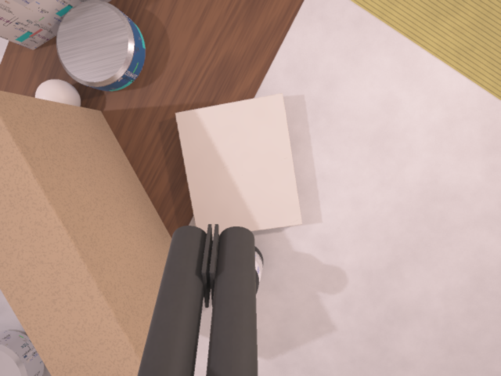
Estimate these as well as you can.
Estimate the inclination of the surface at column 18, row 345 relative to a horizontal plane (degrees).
90
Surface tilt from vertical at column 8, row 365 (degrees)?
90
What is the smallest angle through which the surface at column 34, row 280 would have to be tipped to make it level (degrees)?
0
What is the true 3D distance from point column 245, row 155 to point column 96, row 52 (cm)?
18.3
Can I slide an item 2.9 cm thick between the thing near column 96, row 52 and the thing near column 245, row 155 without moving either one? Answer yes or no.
Yes
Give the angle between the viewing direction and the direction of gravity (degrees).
9
